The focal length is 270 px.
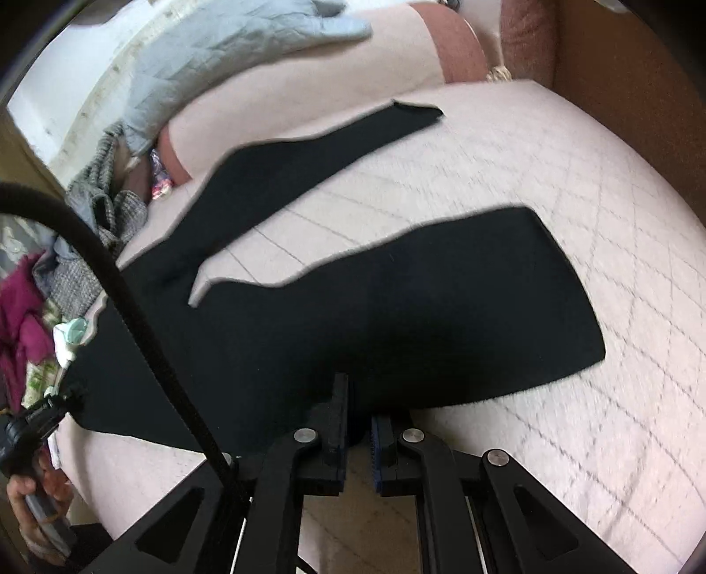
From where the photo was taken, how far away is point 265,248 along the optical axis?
217 millimetres

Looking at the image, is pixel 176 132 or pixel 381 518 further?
pixel 176 132

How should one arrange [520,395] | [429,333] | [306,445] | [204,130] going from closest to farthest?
[306,445] < [520,395] < [429,333] < [204,130]

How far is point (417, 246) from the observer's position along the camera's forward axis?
15.6 centimetres

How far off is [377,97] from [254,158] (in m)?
0.314

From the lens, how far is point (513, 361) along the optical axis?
0.360ft

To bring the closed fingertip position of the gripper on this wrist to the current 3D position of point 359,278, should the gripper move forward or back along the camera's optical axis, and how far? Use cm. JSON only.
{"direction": "forward", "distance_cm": 3.0}

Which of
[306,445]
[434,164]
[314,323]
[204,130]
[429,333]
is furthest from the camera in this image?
[204,130]

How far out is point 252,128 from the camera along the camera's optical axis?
44.9 centimetres

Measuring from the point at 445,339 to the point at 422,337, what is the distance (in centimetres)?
1.1

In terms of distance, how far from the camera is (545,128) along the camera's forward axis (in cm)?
20.1

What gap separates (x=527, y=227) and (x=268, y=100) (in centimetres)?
53.4

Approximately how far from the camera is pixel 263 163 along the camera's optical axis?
25.0 cm

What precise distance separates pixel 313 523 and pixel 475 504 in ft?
0.259

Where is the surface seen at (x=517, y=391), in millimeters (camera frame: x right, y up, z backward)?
(72, -35, -104)

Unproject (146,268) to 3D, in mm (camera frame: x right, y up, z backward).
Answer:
(-258, 55, -263)

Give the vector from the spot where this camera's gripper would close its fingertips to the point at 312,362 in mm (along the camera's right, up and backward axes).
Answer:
(-24, 11, -10)

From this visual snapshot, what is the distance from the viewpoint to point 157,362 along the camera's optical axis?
4.6cm

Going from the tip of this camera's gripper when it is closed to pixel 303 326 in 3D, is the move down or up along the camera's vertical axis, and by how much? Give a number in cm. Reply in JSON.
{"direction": "up", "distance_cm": 2.9}

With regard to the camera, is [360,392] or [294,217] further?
[294,217]

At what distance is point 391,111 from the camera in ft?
0.885

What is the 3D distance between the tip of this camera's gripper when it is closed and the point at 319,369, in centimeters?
2.3

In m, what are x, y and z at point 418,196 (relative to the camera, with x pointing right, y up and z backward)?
(0.046, 0.088, -0.190)

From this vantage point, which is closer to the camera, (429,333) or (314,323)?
(429,333)

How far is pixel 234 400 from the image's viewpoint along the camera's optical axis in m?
0.145

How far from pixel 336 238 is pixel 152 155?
0.746m

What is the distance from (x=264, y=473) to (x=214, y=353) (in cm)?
12.9
